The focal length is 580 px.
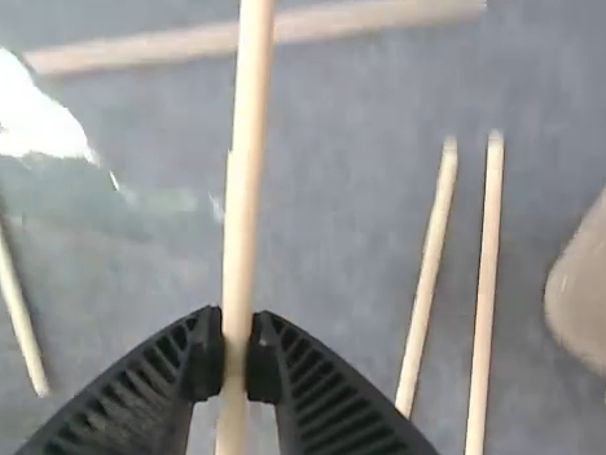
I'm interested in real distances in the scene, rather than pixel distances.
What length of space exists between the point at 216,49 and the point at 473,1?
106mm

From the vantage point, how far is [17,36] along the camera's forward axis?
0.258 meters

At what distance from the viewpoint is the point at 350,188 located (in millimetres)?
230

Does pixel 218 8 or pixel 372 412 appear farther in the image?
pixel 218 8

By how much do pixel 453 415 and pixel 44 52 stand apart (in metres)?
0.225

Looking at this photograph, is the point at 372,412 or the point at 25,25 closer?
the point at 372,412

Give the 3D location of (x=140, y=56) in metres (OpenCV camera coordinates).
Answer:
(-0.070, -0.073, 0.249)

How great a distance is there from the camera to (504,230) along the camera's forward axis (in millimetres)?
221

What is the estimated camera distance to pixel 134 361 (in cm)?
10.6

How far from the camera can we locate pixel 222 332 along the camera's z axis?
0.125 metres

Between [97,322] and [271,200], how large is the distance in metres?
0.084

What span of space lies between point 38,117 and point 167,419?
0.644 feet

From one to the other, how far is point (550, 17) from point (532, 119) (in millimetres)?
43

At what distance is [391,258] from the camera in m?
0.223

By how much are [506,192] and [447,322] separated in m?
0.054

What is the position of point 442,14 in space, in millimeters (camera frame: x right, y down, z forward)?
(56, -86, 240)

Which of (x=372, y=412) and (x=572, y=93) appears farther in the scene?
(x=572, y=93)

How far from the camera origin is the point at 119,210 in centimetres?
23.7

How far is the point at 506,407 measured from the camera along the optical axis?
0.682 ft

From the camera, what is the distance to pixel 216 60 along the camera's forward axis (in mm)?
246

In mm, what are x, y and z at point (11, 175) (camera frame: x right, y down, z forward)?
(-124, -22, 245)
